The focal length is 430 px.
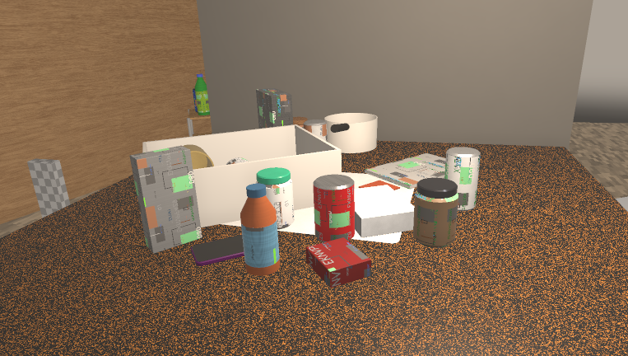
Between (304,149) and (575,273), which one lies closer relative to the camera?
(575,273)

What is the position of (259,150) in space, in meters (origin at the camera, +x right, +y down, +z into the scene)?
(-0.148, -0.075, 1.161)

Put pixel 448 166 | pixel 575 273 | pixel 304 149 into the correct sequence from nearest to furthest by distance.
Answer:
pixel 575 273, pixel 448 166, pixel 304 149

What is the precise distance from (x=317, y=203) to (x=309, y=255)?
10.3 centimetres

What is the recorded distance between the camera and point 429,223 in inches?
28.67

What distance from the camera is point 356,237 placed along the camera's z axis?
31.11 inches

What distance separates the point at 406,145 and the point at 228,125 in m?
0.66

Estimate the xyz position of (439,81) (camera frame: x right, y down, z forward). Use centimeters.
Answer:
(39.6, -30.4, 134.9)

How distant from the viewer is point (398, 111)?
1416 millimetres

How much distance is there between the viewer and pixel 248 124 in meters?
1.58

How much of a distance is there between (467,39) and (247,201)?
96.0 cm

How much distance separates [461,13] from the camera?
1272mm

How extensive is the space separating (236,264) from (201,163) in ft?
1.25

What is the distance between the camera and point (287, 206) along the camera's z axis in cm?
82.4

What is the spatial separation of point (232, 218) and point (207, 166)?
19.6 centimetres

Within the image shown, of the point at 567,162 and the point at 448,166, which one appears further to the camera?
the point at 567,162

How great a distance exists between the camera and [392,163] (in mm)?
1181

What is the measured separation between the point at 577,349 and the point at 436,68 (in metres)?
1.00

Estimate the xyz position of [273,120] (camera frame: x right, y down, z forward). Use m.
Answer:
(-0.110, -0.155, 1.163)

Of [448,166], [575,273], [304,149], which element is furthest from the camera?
[304,149]

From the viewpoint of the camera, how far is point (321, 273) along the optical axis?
65.9 centimetres

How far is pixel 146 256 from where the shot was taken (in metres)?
0.75

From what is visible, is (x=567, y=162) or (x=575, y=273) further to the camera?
(x=567, y=162)
